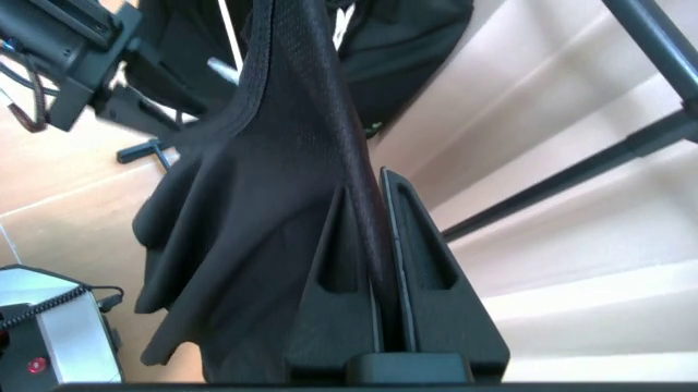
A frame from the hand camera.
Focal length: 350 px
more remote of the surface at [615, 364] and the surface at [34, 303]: The surface at [34, 303]
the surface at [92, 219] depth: 96.4 centimetres
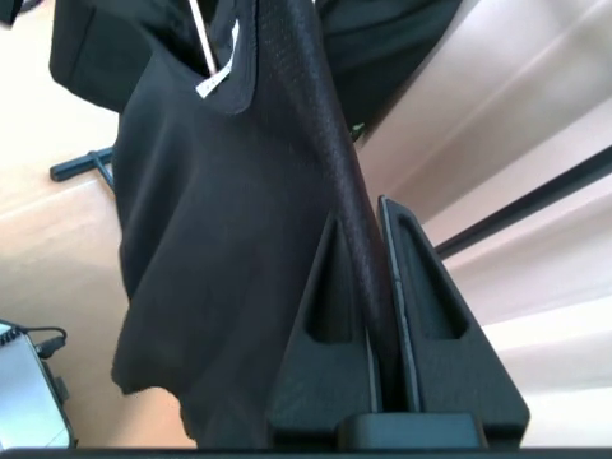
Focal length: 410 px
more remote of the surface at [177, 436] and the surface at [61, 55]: The surface at [177, 436]
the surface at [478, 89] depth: 59.3 centimetres
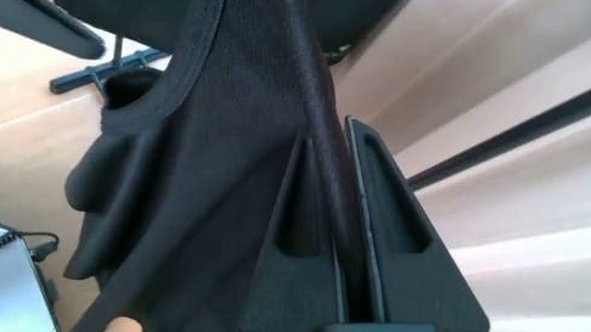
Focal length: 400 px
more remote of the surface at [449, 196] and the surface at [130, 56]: The surface at [130, 56]
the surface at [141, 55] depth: 120.6 centimetres
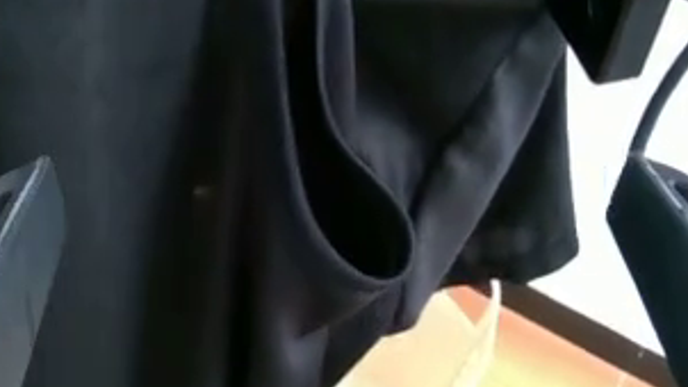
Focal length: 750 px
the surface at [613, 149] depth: 136.8 centimetres
